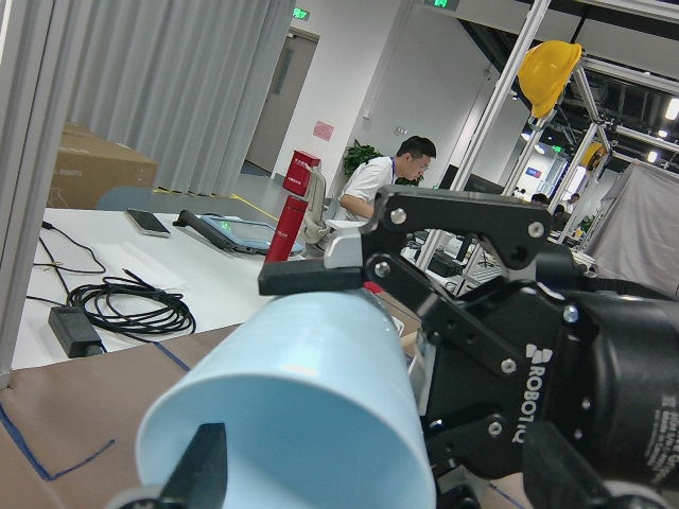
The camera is 15.8 inches above the table.
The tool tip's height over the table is 12.4 inches.
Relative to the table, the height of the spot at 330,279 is 13.7 inches.
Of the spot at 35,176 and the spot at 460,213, the spot at 460,213 is higher.
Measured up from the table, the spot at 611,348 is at 14.4 inches.
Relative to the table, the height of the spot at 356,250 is 14.3 inches.
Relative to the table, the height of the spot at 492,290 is 14.4 inches.
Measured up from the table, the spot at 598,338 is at 14.5 inches.
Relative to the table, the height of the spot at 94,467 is 0.0 inches.
